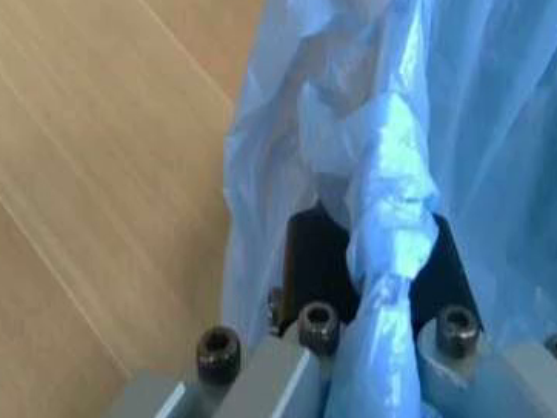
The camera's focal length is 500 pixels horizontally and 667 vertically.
Prompt: Give me the depth of pixel column 191, row 56. Report lengths in cm.
Response: 34.7 centimetres.

Prompt: What depth does the camera see pixel column 217, row 185 at, in cm?
Response: 32.3 centimetres.

Prompt: How far into the scene is pixel column 86, row 119, counting from the camera, in cm?
Response: 33.0 centimetres.

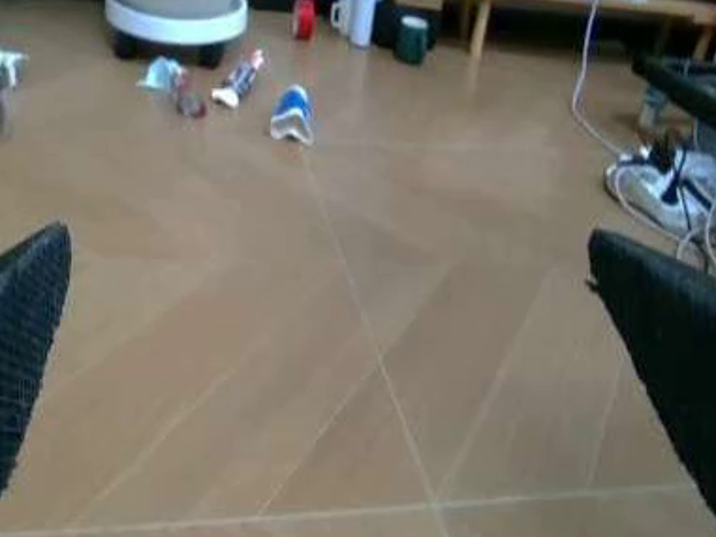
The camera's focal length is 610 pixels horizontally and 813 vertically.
Prompt: Give me the depth of pixel column 545, row 25. Report lengths in cm.
Response: 241.4 centimetres.

Prompt: What depth does the camera see pixel column 448, row 34 at, in cm?
Response: 216.1 centimetres.

Prompt: How far into the scene is pixel column 453, row 515, counting from the camera, in cm?
Response: 72.2 centimetres.

